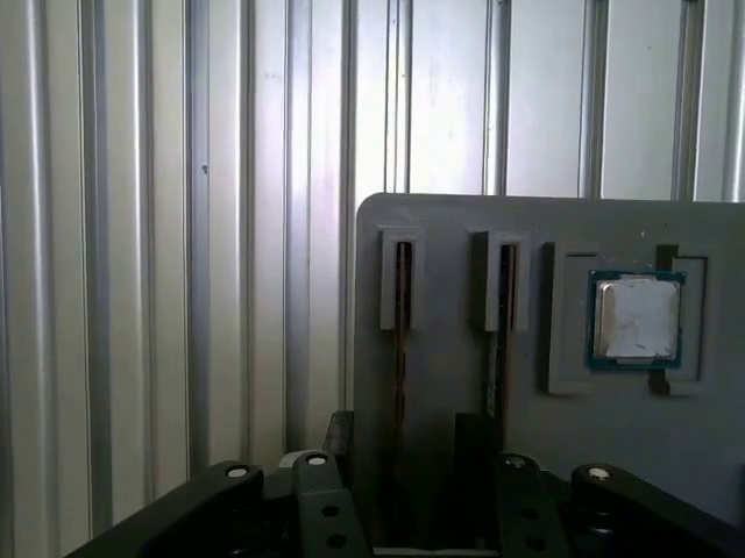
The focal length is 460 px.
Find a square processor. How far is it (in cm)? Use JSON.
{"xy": [634, 308], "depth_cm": 16.9}
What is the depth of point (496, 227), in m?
0.17
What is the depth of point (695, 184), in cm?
18.6
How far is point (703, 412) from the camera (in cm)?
18.4
